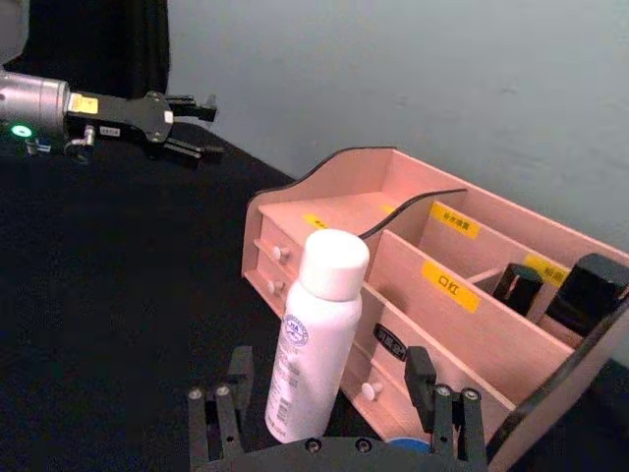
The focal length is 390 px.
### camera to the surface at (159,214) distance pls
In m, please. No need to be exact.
around 0.50 m

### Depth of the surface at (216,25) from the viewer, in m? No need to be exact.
around 0.79 m

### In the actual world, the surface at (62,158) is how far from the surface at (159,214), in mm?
around 249 mm

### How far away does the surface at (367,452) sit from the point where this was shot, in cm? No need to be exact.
around 10 cm

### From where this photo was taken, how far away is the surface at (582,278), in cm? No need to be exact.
around 23 cm

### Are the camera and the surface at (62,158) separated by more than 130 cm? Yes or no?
no

